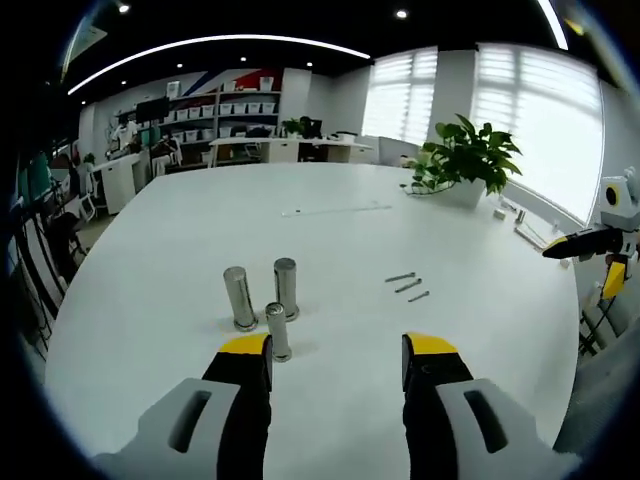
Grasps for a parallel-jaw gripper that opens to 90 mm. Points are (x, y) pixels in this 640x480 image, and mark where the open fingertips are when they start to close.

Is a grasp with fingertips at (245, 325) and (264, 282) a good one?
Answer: No

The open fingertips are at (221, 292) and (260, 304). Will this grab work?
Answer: Yes

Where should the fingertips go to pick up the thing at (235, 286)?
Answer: [[218, 303], [261, 293]]

